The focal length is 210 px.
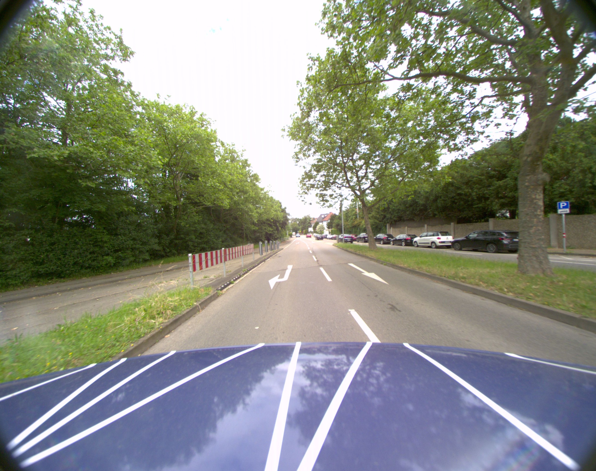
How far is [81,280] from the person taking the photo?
1050cm

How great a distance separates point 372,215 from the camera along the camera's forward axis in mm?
37092

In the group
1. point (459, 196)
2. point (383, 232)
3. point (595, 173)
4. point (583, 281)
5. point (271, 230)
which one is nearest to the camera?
point (583, 281)

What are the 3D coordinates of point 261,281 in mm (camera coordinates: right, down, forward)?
(-1471, 1694, 8163)

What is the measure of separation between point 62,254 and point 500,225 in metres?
28.8

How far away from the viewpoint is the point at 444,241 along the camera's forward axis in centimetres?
1913

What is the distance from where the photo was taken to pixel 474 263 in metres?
8.63

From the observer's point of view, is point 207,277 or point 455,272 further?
point 207,277

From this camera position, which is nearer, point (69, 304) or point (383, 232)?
point (69, 304)

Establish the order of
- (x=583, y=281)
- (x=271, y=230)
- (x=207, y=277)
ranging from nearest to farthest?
(x=583, y=281), (x=207, y=277), (x=271, y=230)

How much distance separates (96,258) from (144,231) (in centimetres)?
307

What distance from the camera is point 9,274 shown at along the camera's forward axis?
858 centimetres

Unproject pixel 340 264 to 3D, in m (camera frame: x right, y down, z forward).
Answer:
(2.29, 1.50, 11.62)

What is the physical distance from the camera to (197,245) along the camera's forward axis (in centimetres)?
2090

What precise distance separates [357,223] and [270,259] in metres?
33.8

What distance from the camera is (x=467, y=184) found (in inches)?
812

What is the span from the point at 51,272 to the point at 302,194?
54.3 ft

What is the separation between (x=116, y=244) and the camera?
1180cm

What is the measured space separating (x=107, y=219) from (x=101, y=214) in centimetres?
49

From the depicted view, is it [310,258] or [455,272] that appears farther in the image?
[310,258]

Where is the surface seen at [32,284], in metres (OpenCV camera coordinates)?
(-11.66, 2.02, 9.14)

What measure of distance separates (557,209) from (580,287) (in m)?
11.8

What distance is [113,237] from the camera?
1204cm
